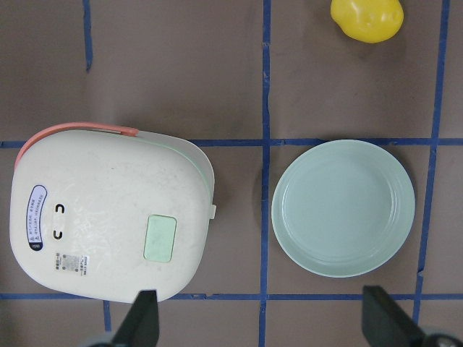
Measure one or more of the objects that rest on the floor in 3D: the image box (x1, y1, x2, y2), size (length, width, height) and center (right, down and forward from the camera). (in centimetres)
light green plate: [271, 140, 415, 278], [19.6, 19.6, 1.9], [16.0, 5.2, 48.0] cm

